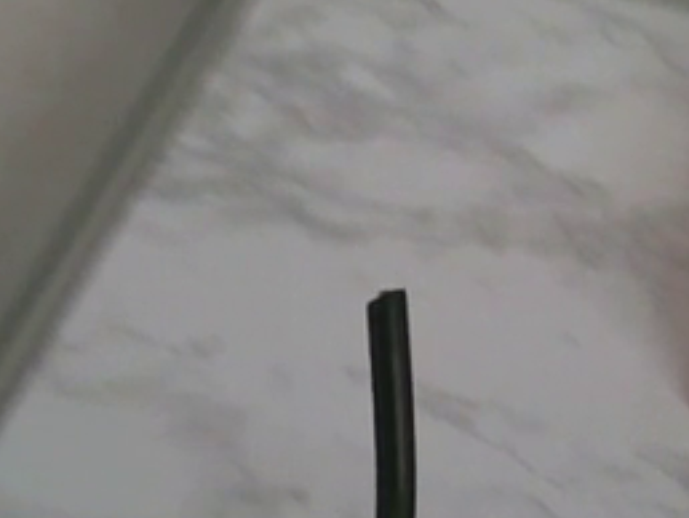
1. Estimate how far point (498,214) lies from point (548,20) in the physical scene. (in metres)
~0.170 metres
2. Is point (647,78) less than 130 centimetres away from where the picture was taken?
yes
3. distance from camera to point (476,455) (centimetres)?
~46.5 centimetres
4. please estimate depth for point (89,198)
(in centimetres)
~58.9 centimetres
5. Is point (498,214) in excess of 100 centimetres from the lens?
no
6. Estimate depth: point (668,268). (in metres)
~0.533 metres
